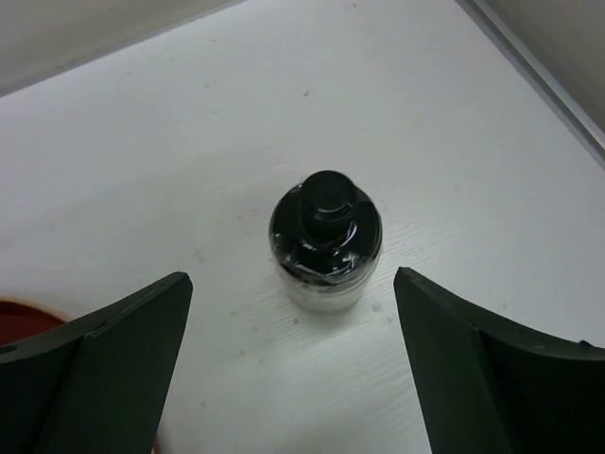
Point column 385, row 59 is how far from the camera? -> The estimated depth of point column 385, row 59 from the camera is 14.1 inches.
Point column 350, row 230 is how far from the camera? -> The estimated depth of point column 350, row 230 from the camera is 6.8 inches.
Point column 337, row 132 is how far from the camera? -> The estimated depth of point column 337, row 132 from the camera is 13.1 inches.
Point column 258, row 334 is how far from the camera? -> The estimated depth of point column 258, row 334 from the camera is 10.9 inches.
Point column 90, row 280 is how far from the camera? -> The estimated depth of point column 90, row 280 from the camera is 11.7 inches.
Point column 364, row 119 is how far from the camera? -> The estimated depth of point column 364, row 119 from the camera is 13.2 inches.
